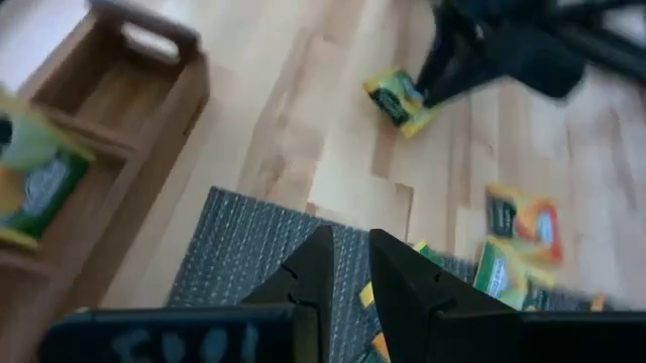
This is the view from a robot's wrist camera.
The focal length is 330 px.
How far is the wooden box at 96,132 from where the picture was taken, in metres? 0.206 metres
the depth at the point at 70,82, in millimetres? 219 millimetres
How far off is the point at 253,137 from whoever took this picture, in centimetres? 26.7 centimetres
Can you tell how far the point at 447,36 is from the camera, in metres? 0.299 metres
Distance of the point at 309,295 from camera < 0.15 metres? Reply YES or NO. YES
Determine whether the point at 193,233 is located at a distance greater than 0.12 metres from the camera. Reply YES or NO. YES
